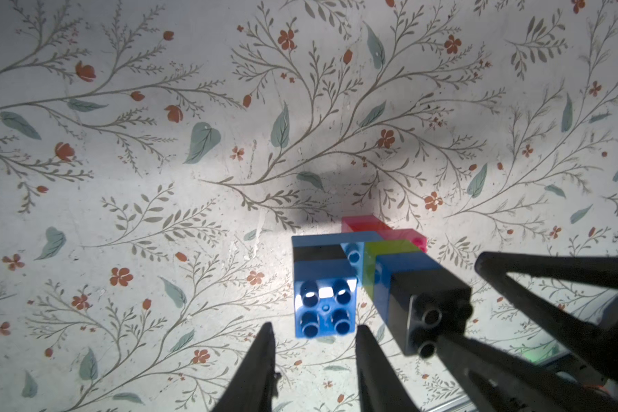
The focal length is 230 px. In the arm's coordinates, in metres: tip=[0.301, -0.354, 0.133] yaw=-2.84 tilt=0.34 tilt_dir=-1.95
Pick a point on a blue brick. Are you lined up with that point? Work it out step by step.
Blue brick: at (325, 279)
Where the gripper would land: (314, 310)
Gap right in the image ~ 0.006 m
Gap up in the image ~ 0.013 m
Image right, in the arm's axes = (cos(yaw), sin(yaw)) = (cos(-2.84), sin(-2.84)) = (-0.955, -0.297)
Image up, in the arm's axes = (-sin(yaw), cos(yaw)) = (0.297, -0.955)
Move = gap right * image right + gap up * image up = 0.006 * (-0.955, -0.297) + 0.013 * (0.297, -0.955) = (-0.002, -0.014) m
Target = tip + move = (0.301, -0.354) + (-0.002, -0.014) = (0.299, -0.368) m
Distance to move = sqrt((-0.002)**2 + (-0.014)**2) = 0.014 m
Lined up (within 0.02 m)? 0.014 < 0.02, so yes
